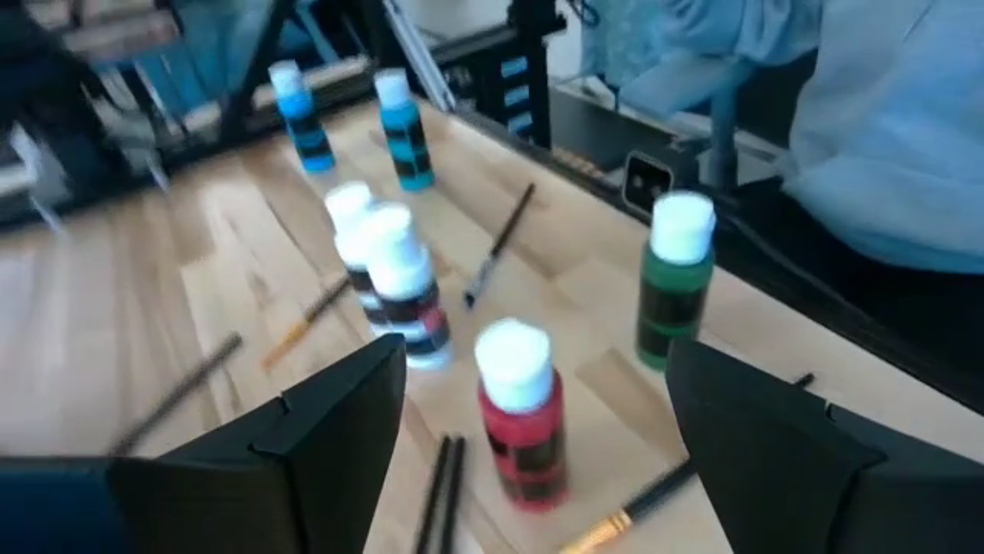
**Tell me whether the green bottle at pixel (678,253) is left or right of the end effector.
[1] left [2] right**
2

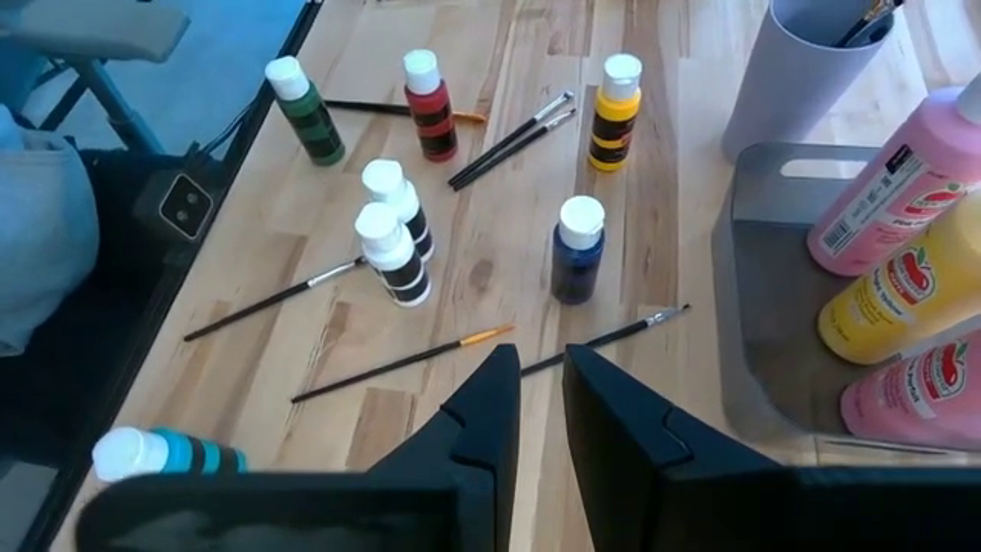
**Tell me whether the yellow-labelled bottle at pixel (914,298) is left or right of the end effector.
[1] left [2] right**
2

